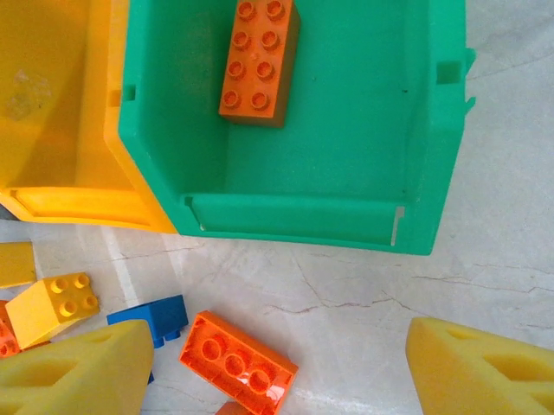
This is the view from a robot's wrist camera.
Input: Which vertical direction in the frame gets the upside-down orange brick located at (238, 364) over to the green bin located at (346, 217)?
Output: up
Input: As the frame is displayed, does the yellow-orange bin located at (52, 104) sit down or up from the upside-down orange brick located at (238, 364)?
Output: up
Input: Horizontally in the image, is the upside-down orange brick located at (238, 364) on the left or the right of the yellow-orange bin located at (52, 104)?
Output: right
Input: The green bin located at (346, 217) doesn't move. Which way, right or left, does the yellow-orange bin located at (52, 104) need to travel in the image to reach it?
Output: right
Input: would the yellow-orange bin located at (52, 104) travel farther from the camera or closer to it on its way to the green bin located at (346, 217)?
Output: closer
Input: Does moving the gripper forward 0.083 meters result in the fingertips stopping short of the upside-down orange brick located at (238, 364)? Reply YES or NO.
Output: NO
